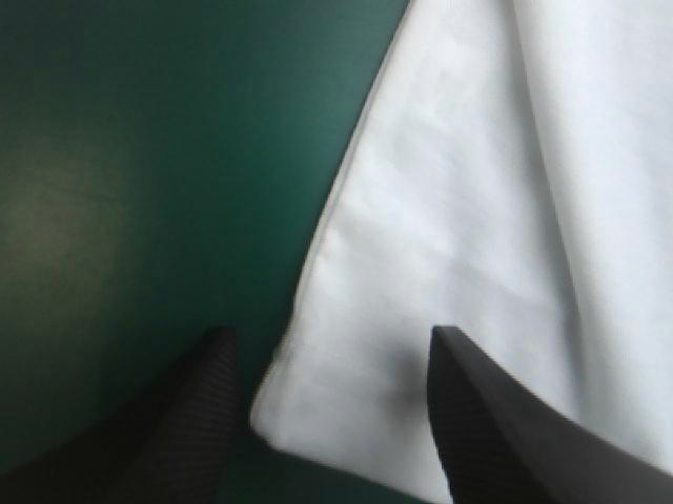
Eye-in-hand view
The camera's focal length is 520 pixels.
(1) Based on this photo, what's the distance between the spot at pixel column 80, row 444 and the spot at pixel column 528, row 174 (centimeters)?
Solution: My estimate is 12.0 centimeters.
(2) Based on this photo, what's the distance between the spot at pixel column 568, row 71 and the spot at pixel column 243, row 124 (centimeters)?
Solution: My estimate is 8.4 centimeters.
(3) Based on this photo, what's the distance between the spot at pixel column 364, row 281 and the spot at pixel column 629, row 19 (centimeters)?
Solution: My estimate is 9.8 centimeters.
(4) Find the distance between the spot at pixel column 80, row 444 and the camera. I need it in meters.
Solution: 0.071 meters or so.
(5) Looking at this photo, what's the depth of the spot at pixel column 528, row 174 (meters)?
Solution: Looks like 0.141 meters.
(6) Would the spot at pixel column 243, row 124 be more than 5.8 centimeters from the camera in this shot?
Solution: Yes.
